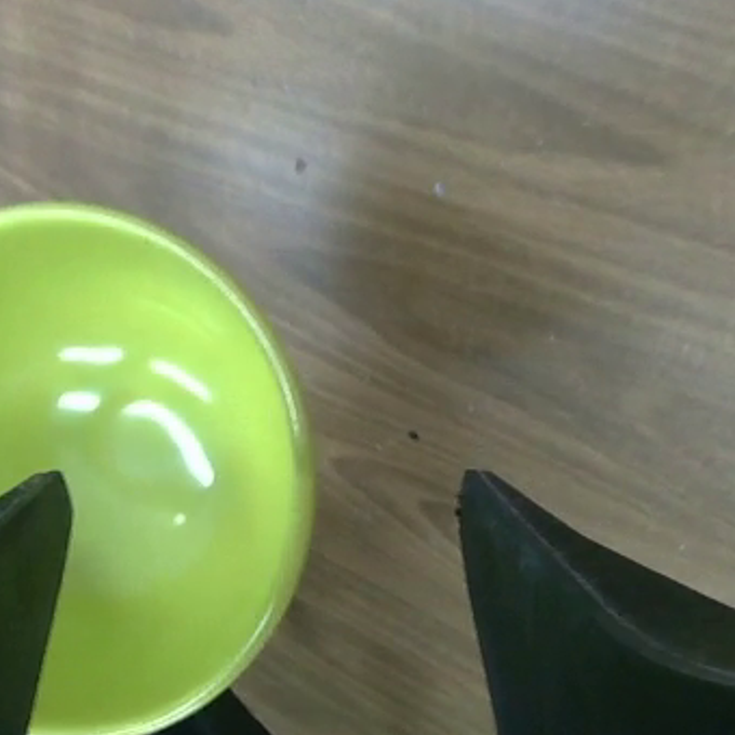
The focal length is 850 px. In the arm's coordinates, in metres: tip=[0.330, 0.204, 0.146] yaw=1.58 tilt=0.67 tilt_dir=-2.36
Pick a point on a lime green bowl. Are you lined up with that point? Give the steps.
Lime green bowl: pixel (65, 340)
Spot straight below the gripper: (307, 449)
Gap right in the image ≈ -0.073 m
Gap up in the image ≈ 0.005 m
Image right, in the arm's axes = (cos(yaw), sin(yaw)) = (cos(1.58), sin(1.58)) = (-0.009, 1.000)
Image up, in the arm's axes = (-sin(yaw), cos(yaw)) = (-1.000, -0.009)
Move = gap right · image right + gap up · image up = -0.073 · (-0.009, 1.000) + 0.005 · (-1.000, -0.009) = (-0.004, -0.073) m
Goal = tip + move = (0.330, 0.204) + (-0.004, -0.073) = (0.326, 0.131) m
Distance to move = √((-0.004)² + (-0.073)²) = 0.073 m
Lined up (within 0.02 m)? 0.073 ≥ 0.02, so no
